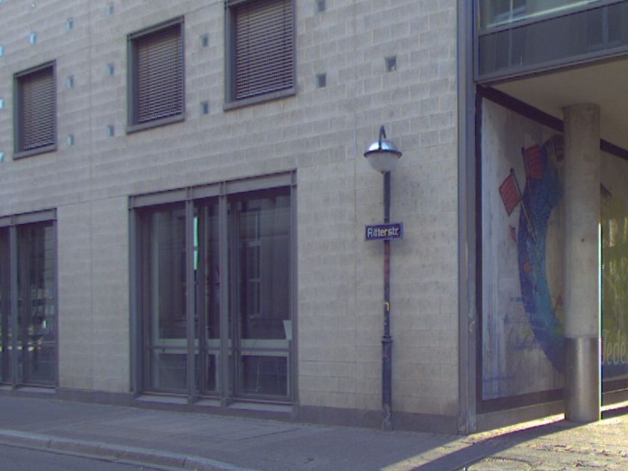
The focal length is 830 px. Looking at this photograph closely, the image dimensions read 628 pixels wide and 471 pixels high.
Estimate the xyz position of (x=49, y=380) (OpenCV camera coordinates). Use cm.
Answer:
(-496, 267, 1623)

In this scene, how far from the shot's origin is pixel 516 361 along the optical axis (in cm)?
1068

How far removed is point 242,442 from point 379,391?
1.96m

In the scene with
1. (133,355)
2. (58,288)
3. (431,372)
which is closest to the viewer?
(431,372)

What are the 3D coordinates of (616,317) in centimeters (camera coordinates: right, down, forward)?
(506, 129, 1337)

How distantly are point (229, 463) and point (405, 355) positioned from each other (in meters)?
2.76

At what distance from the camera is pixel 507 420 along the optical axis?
1042 centimetres

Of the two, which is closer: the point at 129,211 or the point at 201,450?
the point at 201,450

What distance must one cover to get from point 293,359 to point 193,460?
9.45 ft

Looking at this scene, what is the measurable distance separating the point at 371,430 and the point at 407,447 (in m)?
1.17

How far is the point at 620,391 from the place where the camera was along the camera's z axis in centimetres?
1335

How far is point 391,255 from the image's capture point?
10.6 m

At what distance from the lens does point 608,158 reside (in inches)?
528

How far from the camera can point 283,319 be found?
42.3 feet

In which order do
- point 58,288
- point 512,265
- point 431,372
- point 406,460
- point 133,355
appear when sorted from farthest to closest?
point 58,288 > point 133,355 > point 512,265 > point 431,372 > point 406,460

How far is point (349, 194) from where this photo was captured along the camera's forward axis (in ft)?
36.9

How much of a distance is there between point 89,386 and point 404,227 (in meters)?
7.43

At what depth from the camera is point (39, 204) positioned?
53.5 ft

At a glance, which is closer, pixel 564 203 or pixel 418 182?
pixel 418 182

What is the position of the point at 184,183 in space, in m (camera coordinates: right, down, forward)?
(-1.99, -0.75, 13.53)

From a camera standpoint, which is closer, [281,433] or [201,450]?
[201,450]

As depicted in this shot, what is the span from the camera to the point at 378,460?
28.0 feet

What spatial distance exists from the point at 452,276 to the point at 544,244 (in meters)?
2.12
